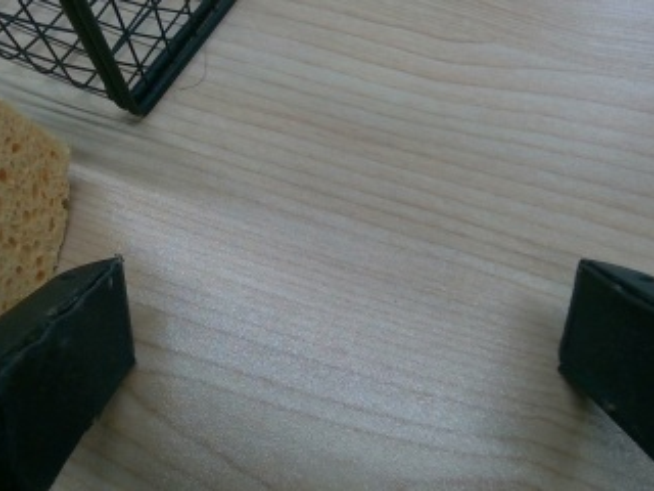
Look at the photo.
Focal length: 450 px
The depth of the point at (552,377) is 9.6 centimeters.
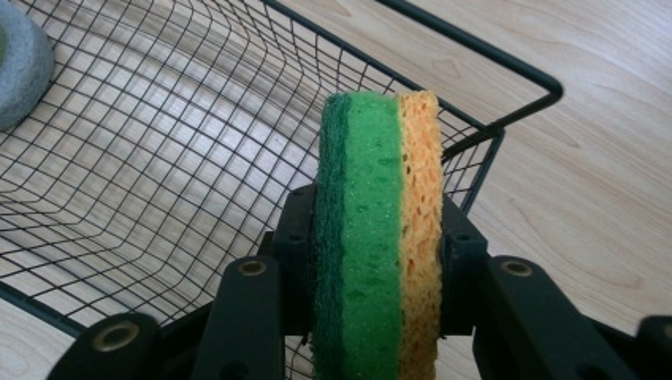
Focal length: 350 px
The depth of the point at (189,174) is 20.6 centimeters.
